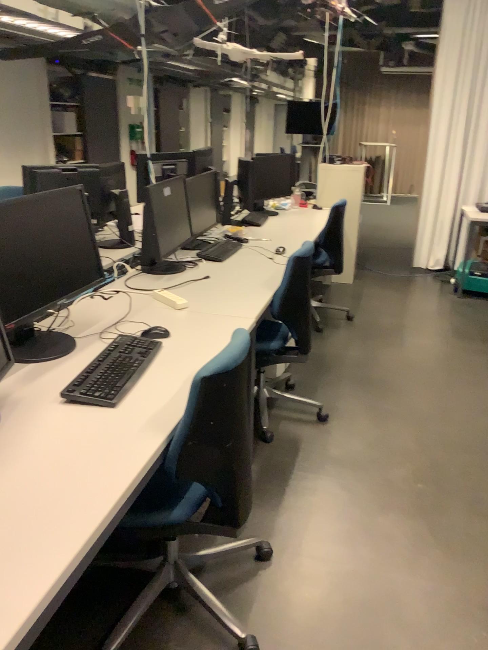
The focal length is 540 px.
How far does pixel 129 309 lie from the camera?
2.27m

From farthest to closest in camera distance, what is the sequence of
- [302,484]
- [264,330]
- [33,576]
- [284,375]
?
[284,375] → [264,330] → [302,484] → [33,576]

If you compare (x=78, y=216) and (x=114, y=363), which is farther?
(x=78, y=216)

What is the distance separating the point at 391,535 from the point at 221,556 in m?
0.66

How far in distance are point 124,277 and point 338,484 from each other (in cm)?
144

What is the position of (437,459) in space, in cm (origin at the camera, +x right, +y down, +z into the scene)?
(92, 67, 254)

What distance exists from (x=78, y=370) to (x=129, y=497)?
0.60 metres

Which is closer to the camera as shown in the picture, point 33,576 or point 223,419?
point 33,576

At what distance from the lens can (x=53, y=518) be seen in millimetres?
1076

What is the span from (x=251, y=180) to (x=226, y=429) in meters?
3.28

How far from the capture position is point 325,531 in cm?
208

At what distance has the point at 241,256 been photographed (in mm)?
3174

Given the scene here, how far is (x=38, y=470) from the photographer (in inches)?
48.3

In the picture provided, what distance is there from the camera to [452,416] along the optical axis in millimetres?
2924

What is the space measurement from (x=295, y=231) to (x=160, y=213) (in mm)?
1201

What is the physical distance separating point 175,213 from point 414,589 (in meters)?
2.14

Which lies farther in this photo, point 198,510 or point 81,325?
point 81,325

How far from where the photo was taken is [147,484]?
1411mm

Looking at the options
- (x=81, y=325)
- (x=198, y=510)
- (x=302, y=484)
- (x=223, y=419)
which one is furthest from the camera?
(x=302, y=484)

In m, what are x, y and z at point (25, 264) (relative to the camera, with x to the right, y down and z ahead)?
(-0.68, -0.17, 1.69)

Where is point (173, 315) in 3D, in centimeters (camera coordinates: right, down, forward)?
(-29, -1, 223)

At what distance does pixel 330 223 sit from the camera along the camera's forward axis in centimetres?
422

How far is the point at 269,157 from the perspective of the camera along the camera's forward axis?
15.3ft
